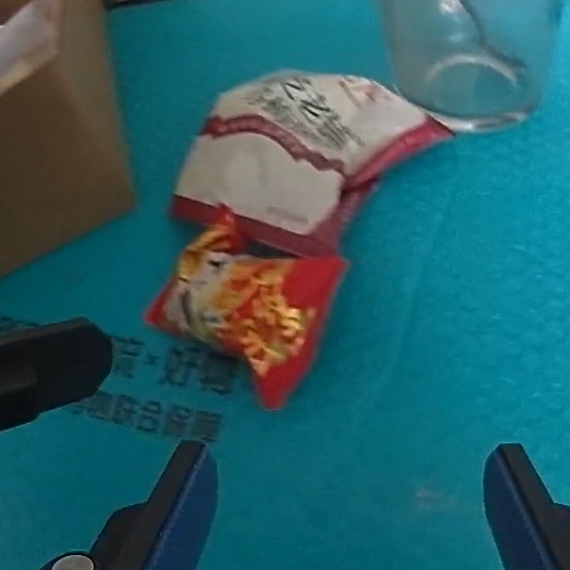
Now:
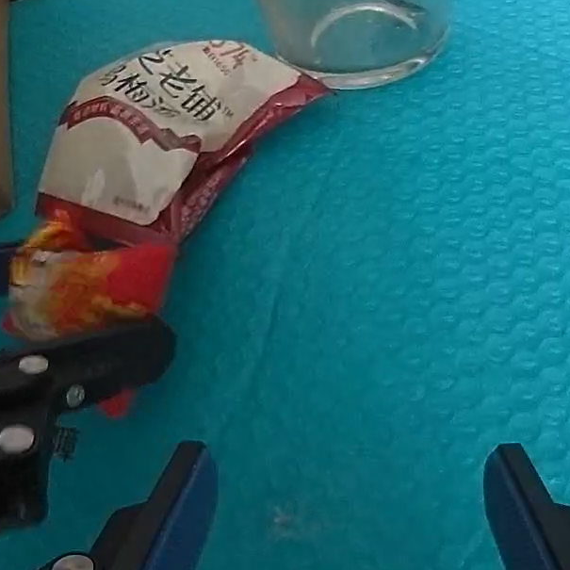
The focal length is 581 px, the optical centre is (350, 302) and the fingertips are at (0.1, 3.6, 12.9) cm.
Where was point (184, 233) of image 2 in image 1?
[334, 245]
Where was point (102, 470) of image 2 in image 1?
[248, 449]
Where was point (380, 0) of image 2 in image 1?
[486, 53]
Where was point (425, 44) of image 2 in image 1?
[527, 99]
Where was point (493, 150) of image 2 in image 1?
out of view
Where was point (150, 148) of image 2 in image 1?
[305, 167]
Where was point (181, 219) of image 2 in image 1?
[331, 233]
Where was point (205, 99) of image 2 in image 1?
[339, 128]
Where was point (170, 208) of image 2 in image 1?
[325, 222]
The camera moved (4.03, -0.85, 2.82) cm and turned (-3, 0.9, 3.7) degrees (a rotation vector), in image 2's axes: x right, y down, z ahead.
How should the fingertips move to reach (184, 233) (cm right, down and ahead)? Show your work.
In image 1: (334, 245)
Lens distortion: small
With the camera's turn undone = (334, 245) rotated by (3, -0.9, -3.7) degrees = (320, 216)
Shift in x = 320 − 184 = 136 px
Pixels from centre = 320 − 350 = -30 px
Depth = (focal length × move right − pixels from centre × move ahead) ÷ shift = (581 × 4.03 − (-30) × 2.82) ÷ 136 = (2341.43 − (-84.6)) ÷ 136 = 2426.03 ÷ 136 = 17.8 cm
Right of the camera ≈ -5.3 cm
Down from the camera ≈ -2.2 cm
From the fingertips = (right, down, depth) − fingertips = (-5.3, -2.2, 17.8) − (0.1, 3.6, 12.9) = (-5.4, -5.8, 4.9) cm
Between the fingers? no
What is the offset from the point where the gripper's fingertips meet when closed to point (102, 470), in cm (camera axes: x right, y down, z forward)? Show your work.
In image 1: (248, 449)
Lens distortion: too large to triangulate
Depth ≈ 15.6 cm
Right of the camera ≈ -7.4 cm
Down from the camera ≈ 5.0 cm
From the fingertips = (right, down, depth) − fingertips = (-7.4, 5.0, 15.6) − (0.1, 3.6, 12.9) = (-7.5, 1.4, 2.7) cm
Between the fingers? no
